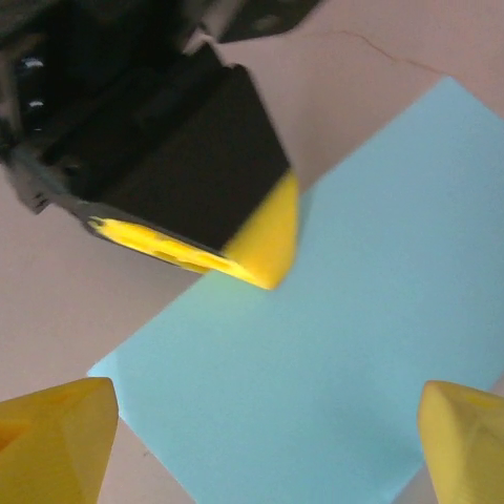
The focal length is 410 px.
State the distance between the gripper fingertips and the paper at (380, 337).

Close to 8.5 centimetres.

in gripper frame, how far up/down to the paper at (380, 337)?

It's 3.2 centimetres down in the gripper's frame.

